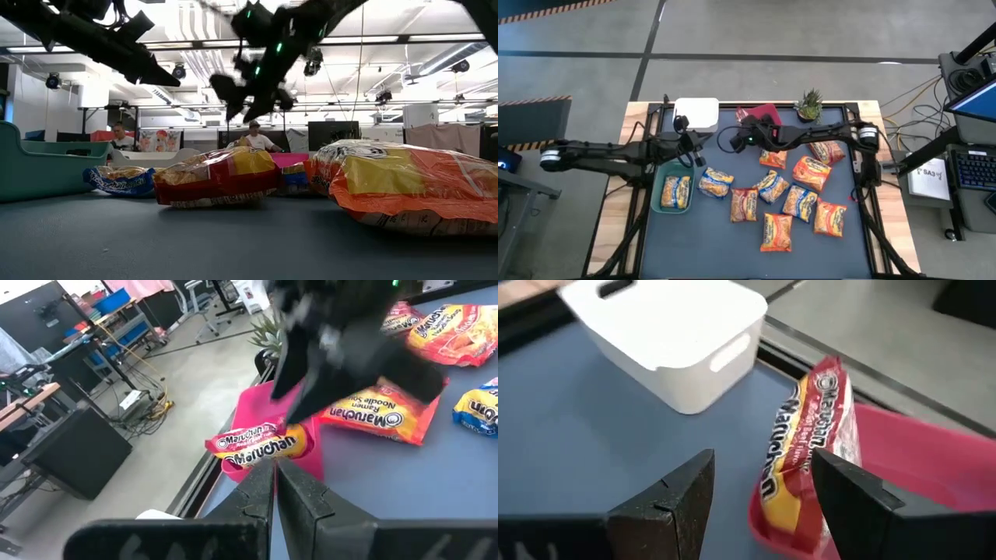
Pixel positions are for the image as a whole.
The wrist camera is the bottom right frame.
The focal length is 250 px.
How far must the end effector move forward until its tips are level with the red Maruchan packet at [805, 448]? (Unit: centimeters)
roughly 4.1 cm
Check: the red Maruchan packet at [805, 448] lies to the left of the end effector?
no
